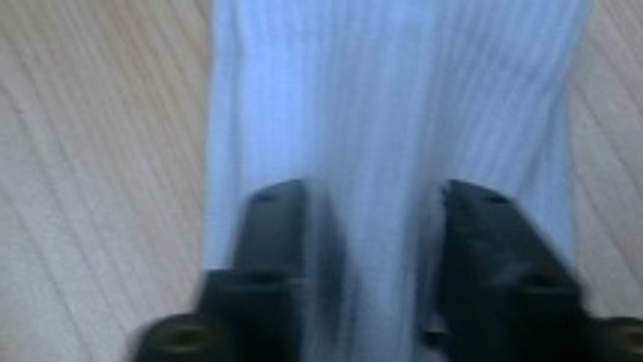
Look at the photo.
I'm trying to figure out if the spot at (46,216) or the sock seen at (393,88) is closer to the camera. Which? sock seen at (393,88)
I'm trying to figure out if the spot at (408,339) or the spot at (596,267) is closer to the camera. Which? spot at (408,339)
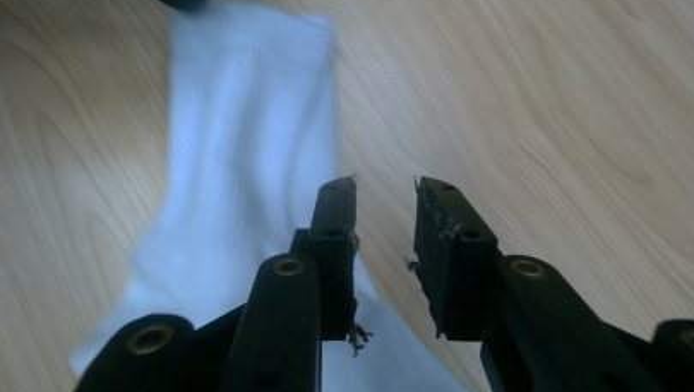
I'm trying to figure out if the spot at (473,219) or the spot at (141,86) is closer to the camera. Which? spot at (473,219)
